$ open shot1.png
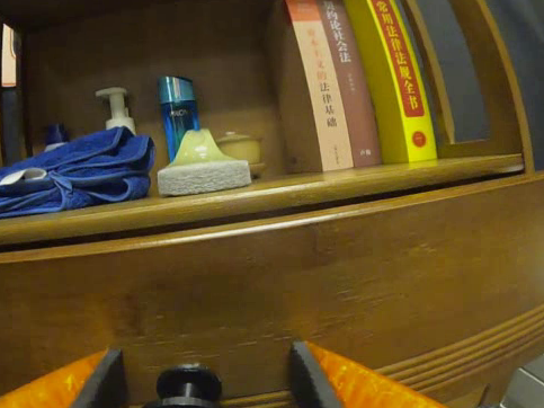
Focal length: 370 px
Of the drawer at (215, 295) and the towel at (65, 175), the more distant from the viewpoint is the towel.
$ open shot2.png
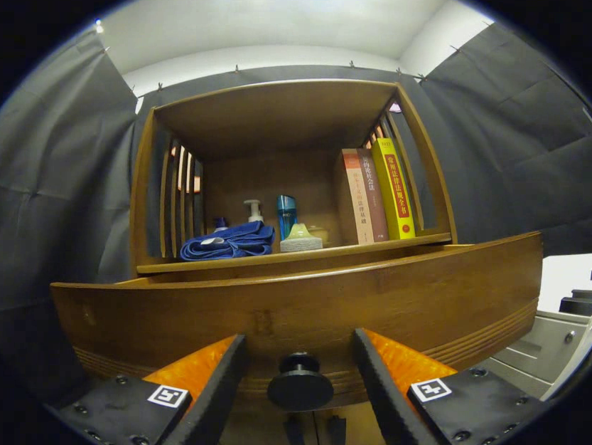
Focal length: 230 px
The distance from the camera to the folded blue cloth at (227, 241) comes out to 19.6 in.
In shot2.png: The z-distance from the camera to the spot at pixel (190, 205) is 26.4 in.
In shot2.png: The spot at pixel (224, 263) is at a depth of 14.8 in.
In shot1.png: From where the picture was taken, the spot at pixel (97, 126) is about 23.2 in away.
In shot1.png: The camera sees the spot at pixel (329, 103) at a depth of 17.8 in.
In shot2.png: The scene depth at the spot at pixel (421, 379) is 2.7 in.
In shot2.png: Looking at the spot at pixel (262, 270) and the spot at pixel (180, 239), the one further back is the spot at pixel (180, 239).
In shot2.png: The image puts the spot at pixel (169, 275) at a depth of 15.8 in.
